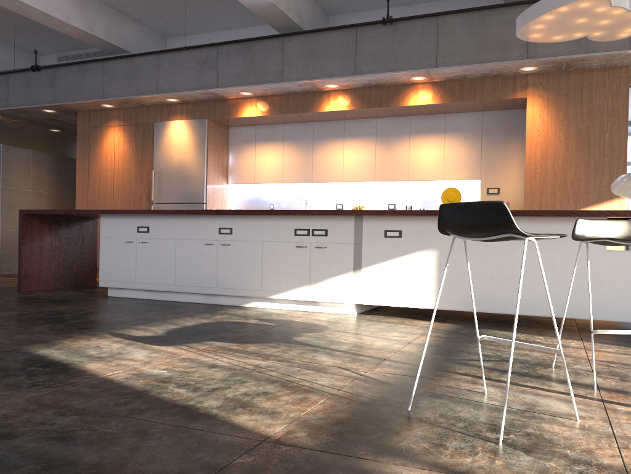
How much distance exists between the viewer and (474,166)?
7.22 metres

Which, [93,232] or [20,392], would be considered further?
[93,232]

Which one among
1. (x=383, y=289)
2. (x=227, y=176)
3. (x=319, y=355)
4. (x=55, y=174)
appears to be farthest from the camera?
(x=55, y=174)

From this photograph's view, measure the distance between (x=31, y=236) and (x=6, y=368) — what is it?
436 cm

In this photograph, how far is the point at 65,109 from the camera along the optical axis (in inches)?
349

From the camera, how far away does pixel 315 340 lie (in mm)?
3693

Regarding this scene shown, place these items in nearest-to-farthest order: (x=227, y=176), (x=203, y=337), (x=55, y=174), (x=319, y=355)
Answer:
1. (x=319, y=355)
2. (x=203, y=337)
3. (x=227, y=176)
4. (x=55, y=174)

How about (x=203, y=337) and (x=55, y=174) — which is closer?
(x=203, y=337)

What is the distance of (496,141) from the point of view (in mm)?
7120

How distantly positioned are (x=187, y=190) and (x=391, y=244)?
433 cm

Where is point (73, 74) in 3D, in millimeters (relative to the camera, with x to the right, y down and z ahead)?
(-4086, -2669, 8386)

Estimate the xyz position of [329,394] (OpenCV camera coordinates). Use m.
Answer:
(-0.04, 0.64, 2.39)

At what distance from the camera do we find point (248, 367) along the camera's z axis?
285cm

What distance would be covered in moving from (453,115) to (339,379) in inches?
216

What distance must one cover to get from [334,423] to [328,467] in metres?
0.39

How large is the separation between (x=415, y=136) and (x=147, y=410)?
240 inches

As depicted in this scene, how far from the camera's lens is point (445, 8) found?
7.36 m

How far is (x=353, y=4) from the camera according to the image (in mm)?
7572

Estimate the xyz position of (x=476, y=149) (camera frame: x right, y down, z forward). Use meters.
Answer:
(1.82, -1.32, 7.21)

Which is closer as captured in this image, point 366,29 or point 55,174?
point 366,29

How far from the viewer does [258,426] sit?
1956 millimetres

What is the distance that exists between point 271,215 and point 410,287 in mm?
1536

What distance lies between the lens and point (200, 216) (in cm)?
562
